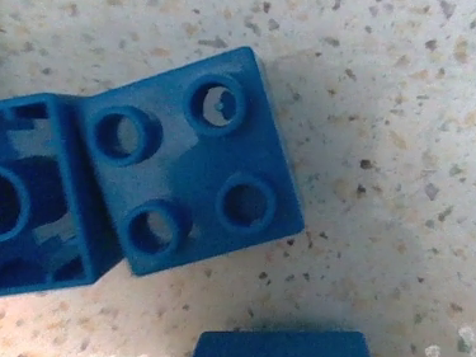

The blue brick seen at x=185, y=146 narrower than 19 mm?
no

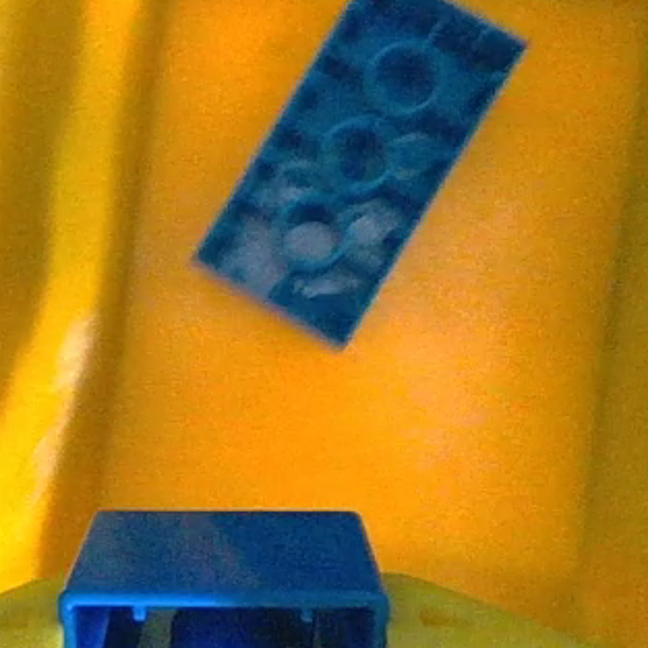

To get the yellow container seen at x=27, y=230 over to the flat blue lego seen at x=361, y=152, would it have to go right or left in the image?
right

